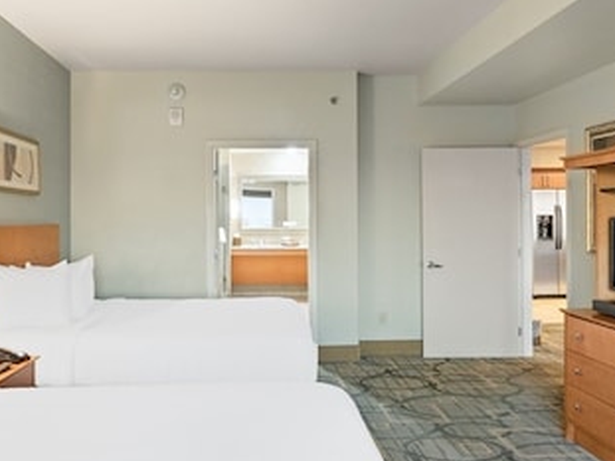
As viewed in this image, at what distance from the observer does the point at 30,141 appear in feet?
14.5

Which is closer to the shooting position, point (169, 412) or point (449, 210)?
point (169, 412)

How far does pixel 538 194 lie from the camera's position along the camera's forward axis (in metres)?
9.88

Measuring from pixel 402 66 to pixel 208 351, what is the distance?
3.50 meters

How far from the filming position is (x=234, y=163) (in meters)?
9.42

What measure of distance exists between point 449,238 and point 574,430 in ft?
8.36

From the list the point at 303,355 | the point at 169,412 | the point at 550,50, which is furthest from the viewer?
the point at 550,50

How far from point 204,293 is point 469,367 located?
259cm

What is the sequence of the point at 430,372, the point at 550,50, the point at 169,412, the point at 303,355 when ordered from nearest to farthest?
the point at 169,412 → the point at 303,355 → the point at 550,50 → the point at 430,372

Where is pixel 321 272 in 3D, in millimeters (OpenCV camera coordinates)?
(118, 400, 5711)

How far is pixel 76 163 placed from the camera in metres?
5.49

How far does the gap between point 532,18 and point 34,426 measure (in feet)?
11.2

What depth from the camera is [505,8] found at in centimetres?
396

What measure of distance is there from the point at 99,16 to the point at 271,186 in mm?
5892

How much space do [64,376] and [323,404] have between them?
1.76m

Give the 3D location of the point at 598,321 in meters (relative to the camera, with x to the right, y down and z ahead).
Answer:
(1.65, 0.52, 3.50)

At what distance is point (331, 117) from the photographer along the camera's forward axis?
5.69m

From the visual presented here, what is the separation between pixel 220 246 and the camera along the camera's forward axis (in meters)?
5.72

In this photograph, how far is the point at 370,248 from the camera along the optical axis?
239 inches

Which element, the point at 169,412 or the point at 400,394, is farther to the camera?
the point at 400,394

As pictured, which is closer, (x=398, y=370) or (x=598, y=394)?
(x=598, y=394)

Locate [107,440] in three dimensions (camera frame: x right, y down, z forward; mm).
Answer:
(-646, 674, 1852)

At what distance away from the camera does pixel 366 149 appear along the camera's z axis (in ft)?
19.9
